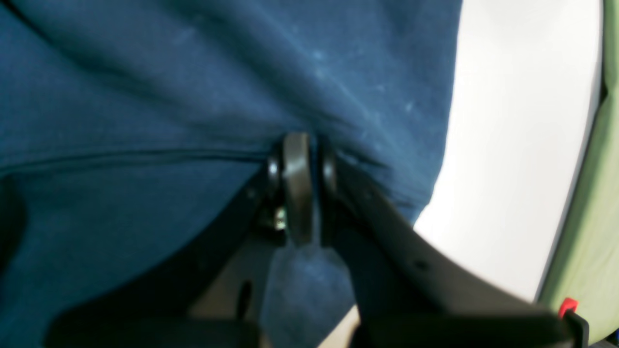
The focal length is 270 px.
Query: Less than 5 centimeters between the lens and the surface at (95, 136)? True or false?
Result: False.
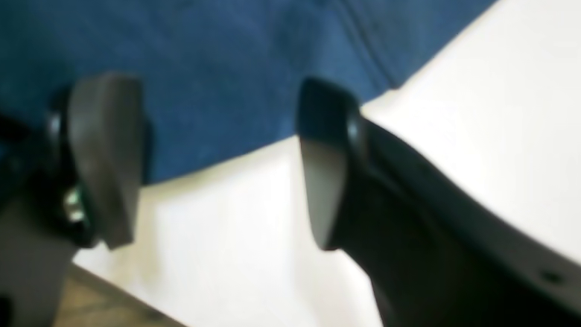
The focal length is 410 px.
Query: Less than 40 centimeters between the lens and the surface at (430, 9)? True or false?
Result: True.
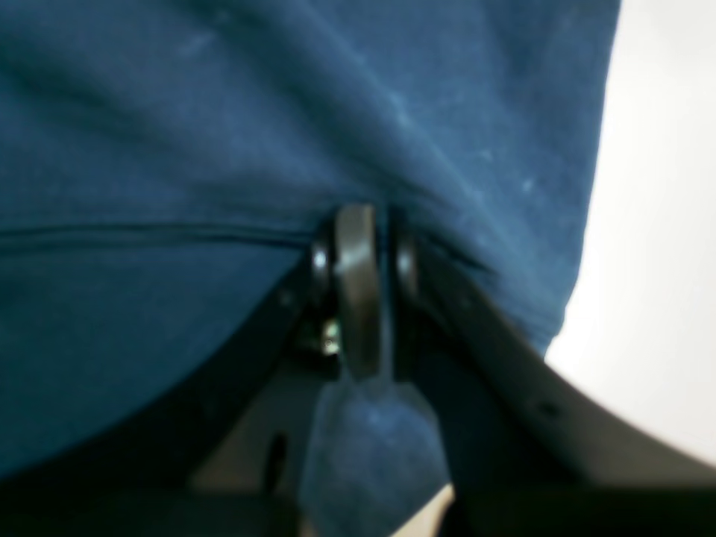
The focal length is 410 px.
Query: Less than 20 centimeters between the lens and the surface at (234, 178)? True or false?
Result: True.
